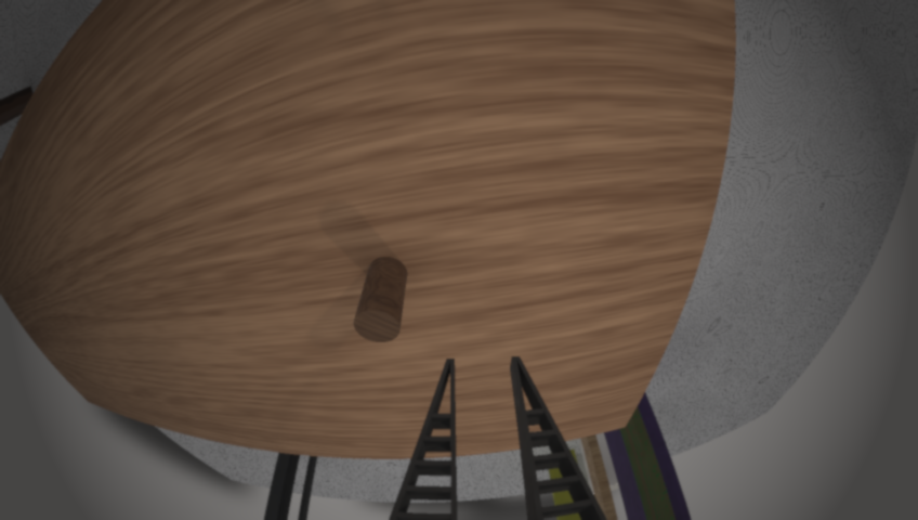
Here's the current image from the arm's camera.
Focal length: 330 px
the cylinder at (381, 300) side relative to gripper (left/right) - Left
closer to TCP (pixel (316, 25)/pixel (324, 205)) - Pixel (324, 205)
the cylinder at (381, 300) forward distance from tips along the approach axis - 7.2 cm
